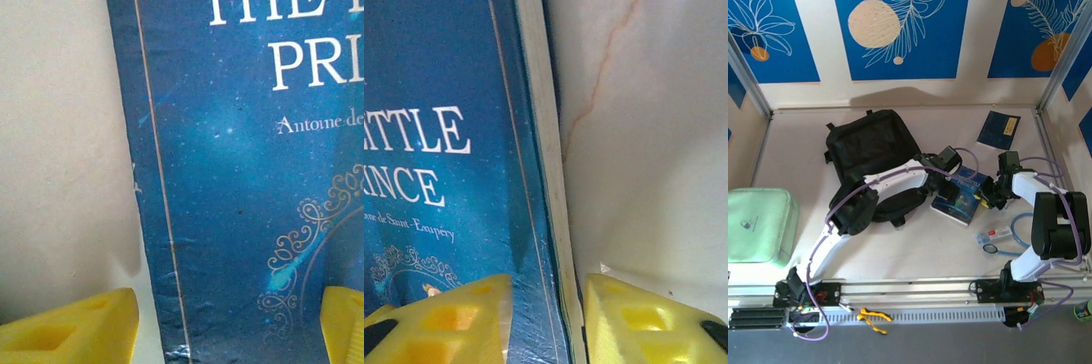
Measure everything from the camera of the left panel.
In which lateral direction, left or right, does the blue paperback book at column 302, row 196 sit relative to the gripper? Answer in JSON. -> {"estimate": "right"}
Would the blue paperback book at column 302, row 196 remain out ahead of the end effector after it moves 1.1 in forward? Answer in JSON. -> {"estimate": false}
